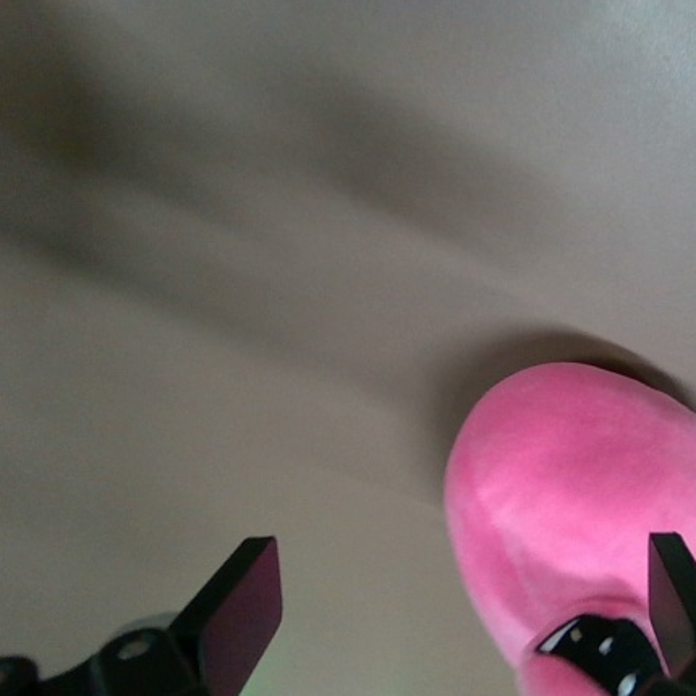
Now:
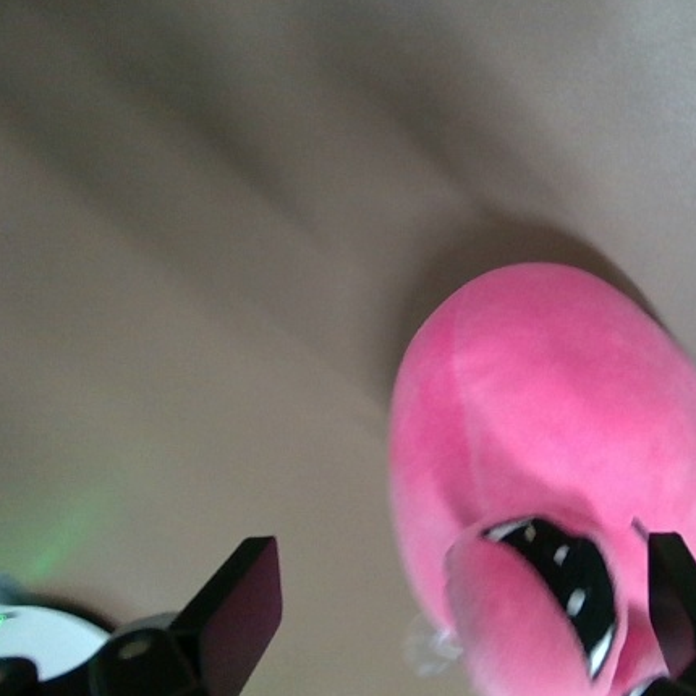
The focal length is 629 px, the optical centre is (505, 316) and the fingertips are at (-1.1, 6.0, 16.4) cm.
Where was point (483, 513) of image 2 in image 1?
[542, 617]
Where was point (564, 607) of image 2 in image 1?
out of view
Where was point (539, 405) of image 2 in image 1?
[556, 514]
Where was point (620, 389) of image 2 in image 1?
[619, 476]
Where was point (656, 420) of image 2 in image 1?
[659, 490]
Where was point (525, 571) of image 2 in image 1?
[576, 675]
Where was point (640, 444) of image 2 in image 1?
[651, 517]
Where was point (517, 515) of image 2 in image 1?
[564, 618]
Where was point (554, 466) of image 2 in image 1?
[584, 562]
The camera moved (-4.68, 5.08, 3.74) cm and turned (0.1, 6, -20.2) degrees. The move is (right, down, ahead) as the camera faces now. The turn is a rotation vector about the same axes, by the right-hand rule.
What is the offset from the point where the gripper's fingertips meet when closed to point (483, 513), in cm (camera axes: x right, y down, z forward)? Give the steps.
In image 1: (542, 617)
Lens distortion: small
Corrected for the turn = (542, 617) rotated by (-0.1, -6, 20.2) degrees = (370, 603)
Disparity in x = 370 - 483 = -113 px
Pixels from centre = 370 - 505 = -135 px
Depth = (focal length * move right - pixels from centre * move ahead) / disparity = (629 * (-4.68) - (-135) * 3.74) / (-113) = (-2943.72 - (-504.9)) / (-113) = -2438.82 / (-113) = 21.6 cm
Right of the camera = (x - centre x) * depth / focal length = (483 - 505) * 21.6 / 629 = -0.8 cm
Down from the camera = (y - centre y) * depth / focal length = (513 - 316) * 21.6 / 629 = 6.8 cm
Offset = (right, down, depth) - fingertips = (-0.8, 6.8, 21.6) - (-1.1, 6.0, 16.4) = (0.3, 0.8, 5.2) cm
Would closing now pinch that exact spot? no
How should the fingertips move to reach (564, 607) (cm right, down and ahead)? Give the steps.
In image 1: out of view, so can't triangulate
Depth ~ 18.6 cm
Right of the camera = (x - centre x) * depth / focal length = (564 - 505) * 18.6 / 629 = 1.7 cm
Down from the camera = (y - centre y) * depth / focal length = (607 - 316) * 18.6 / 629 = 8.6 cm
Offset = (right, down, depth) - fingertips = (1.7, 8.6, 18.6) - (-1.1, 6.0, 16.4) = (2.8, 2.6, 2.2) cm
Would closing now pinch that exact spot? no
